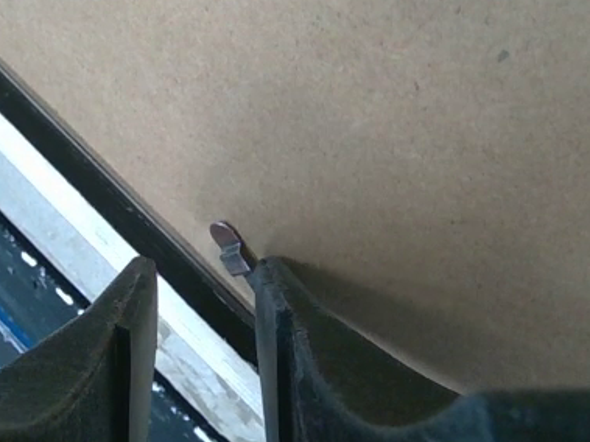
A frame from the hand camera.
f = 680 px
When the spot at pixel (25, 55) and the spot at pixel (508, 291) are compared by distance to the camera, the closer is the spot at pixel (508, 291).
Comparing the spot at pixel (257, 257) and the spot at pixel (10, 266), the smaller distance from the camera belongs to the spot at pixel (257, 257).
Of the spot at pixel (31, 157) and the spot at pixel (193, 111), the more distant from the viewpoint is the spot at pixel (31, 157).
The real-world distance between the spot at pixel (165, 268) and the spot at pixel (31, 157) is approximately 0.046 metres.
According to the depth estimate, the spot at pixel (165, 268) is 0.171 metres from the camera.
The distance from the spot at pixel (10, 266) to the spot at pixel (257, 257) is 0.152 metres.
